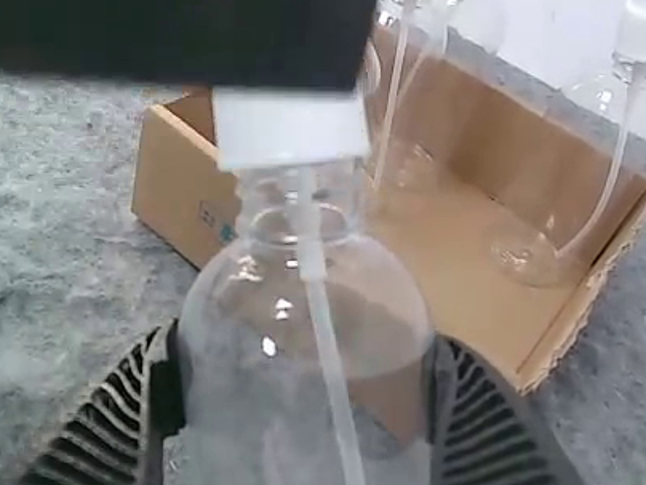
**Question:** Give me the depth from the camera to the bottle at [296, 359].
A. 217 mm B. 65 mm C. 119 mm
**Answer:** C. 119 mm

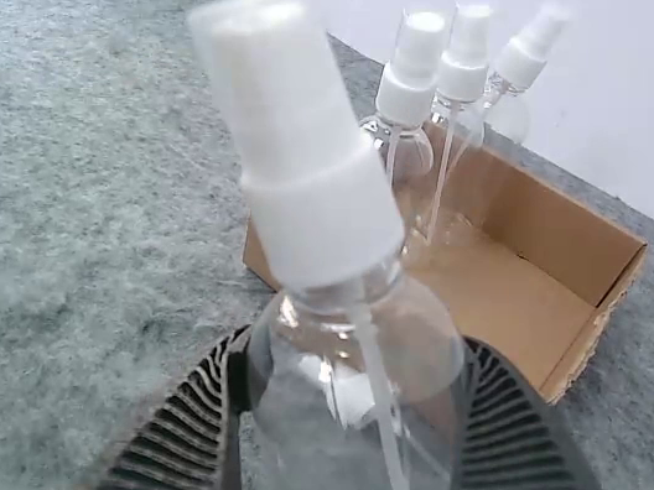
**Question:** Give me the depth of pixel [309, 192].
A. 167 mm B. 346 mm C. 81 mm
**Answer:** C. 81 mm

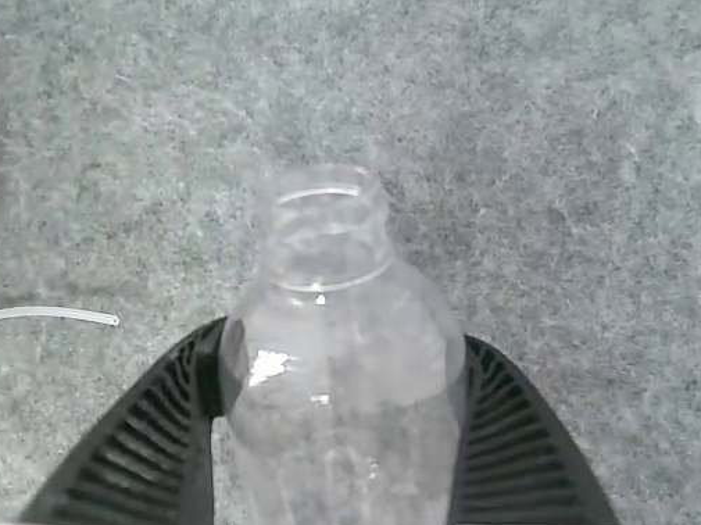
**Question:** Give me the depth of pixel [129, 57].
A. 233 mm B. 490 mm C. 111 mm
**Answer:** A. 233 mm

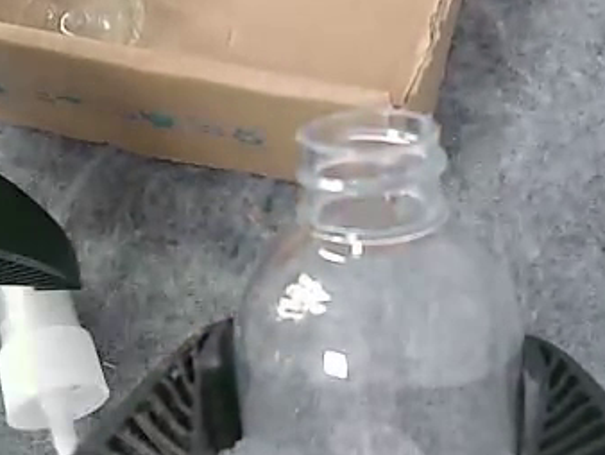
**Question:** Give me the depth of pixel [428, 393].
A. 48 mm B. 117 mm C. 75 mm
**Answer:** B. 117 mm

